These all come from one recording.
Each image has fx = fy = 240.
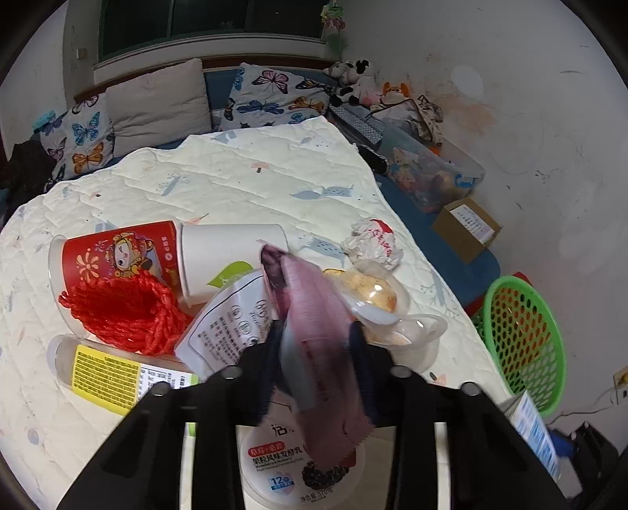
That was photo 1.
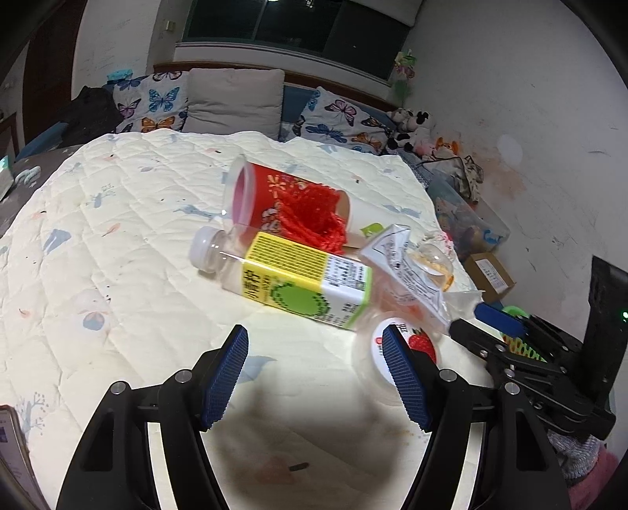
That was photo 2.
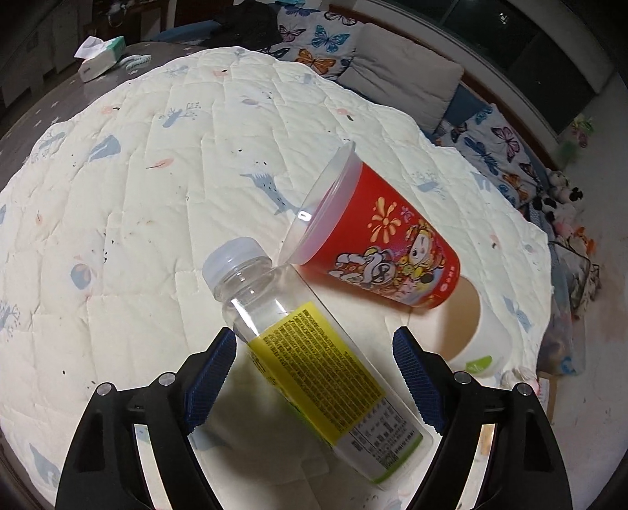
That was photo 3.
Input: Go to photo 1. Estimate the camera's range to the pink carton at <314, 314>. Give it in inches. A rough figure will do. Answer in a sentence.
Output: It's about 4 in away.
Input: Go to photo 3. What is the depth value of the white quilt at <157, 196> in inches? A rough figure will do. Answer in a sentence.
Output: The white quilt at <157, 196> sits about 7 in away.
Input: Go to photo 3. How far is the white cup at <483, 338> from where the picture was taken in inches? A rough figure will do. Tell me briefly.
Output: 5 in, roughly.
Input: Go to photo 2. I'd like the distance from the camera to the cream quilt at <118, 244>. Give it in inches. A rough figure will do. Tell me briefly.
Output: Depth: 8 in.
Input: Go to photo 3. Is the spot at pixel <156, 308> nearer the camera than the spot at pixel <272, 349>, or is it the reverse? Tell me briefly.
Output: The spot at pixel <272, 349>, it seems.
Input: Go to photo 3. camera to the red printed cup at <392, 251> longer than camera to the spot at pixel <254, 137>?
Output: No
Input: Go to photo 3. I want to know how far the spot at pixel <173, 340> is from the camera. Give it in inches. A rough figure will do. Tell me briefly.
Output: Around 5 in.
